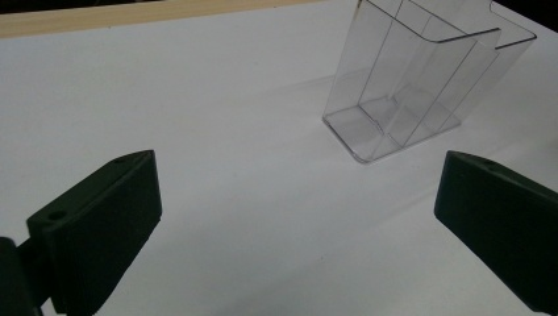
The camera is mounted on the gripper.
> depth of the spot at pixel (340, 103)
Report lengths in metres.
About 0.223 metres.
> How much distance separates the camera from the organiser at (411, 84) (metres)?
About 0.164 metres.
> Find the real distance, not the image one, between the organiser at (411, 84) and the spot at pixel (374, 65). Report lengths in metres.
About 0.027 metres.
